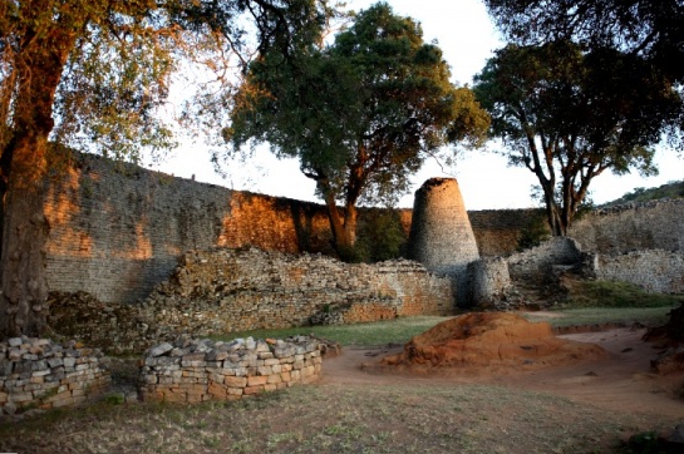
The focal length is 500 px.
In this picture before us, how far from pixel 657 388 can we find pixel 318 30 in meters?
9.86

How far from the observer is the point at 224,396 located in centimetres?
578

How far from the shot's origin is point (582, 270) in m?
21.2

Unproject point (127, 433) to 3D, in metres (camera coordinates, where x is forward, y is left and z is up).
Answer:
(4.64, 1.99, -1.91)

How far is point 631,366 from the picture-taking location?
6.96 metres

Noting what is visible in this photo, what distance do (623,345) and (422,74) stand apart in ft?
54.0

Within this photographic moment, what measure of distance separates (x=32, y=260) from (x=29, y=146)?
5.98 ft

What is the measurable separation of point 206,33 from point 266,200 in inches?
545

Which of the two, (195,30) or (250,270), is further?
(250,270)

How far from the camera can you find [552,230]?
27.1 metres

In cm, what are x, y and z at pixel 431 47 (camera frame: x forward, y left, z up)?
(2250, -407, 821)

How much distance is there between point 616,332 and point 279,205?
1709cm

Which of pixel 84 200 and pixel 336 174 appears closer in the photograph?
pixel 84 200

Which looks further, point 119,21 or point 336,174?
point 336,174

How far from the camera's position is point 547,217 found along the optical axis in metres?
28.9

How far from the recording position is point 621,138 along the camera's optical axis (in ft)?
34.9

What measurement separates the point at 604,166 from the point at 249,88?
22.6 metres

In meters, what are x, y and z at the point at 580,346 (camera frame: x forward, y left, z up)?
(7.97, -3.86, -1.94)

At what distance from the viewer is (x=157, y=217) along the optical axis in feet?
60.9

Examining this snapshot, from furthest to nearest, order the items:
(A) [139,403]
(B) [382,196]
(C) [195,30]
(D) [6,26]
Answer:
(B) [382,196], (C) [195,30], (D) [6,26], (A) [139,403]

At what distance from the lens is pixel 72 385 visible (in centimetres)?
607

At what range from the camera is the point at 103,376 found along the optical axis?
6.64 metres

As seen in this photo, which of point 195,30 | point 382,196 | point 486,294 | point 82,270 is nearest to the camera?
point 195,30
